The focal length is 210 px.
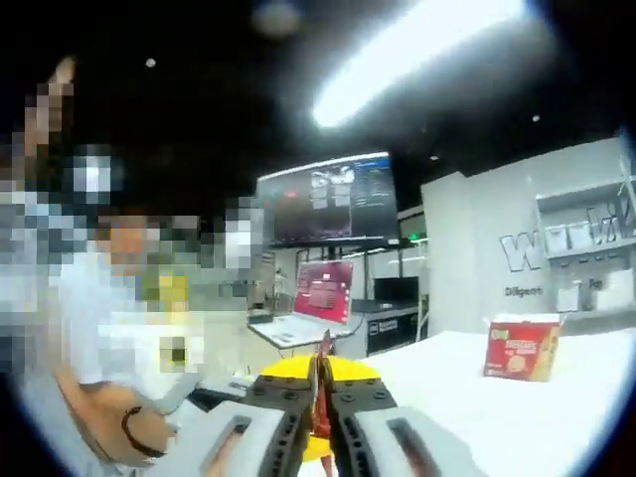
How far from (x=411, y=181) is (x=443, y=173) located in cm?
51.7

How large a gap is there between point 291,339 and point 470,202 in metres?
2.786

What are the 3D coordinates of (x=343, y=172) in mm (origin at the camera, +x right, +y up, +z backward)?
(92, 318, -752)

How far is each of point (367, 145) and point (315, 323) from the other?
88.18 inches

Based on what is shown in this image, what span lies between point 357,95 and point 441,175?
1839 mm

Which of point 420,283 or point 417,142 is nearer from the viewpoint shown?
point 417,142

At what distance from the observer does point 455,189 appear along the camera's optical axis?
233.7 centimetres

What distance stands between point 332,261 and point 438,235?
7.718 feet

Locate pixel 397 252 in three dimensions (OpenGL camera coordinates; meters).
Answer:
(1.539, 0.063, -3.972)

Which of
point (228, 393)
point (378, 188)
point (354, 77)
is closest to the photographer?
point (228, 393)

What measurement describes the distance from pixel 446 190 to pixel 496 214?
0.799m

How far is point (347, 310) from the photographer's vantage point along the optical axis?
678 mm

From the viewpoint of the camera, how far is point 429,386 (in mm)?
438

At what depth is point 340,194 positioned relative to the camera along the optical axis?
29.54 inches

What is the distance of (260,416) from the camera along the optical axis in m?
0.050

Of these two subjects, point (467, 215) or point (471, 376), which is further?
point (467, 215)

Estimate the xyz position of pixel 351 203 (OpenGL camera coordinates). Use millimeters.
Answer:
(115, 189, -731)

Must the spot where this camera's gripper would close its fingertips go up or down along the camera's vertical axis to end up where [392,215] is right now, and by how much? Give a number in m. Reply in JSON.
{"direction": "up", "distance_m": 0.193}

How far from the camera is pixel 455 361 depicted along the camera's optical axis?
57.8 cm

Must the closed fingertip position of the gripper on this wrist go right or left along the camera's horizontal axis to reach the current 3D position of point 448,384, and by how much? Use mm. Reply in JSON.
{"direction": "right", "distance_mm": 350}

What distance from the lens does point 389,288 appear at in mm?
3591

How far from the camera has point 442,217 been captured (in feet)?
8.170

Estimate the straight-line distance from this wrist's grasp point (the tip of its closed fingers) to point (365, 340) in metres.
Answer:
2.304

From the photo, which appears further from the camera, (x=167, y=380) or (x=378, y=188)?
(x=378, y=188)

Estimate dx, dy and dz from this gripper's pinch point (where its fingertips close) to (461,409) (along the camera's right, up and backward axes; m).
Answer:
(0.299, -0.280, -0.156)

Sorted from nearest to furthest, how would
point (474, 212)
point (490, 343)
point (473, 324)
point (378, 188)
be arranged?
1. point (490, 343)
2. point (378, 188)
3. point (473, 324)
4. point (474, 212)

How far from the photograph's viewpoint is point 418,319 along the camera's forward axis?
7.843 ft
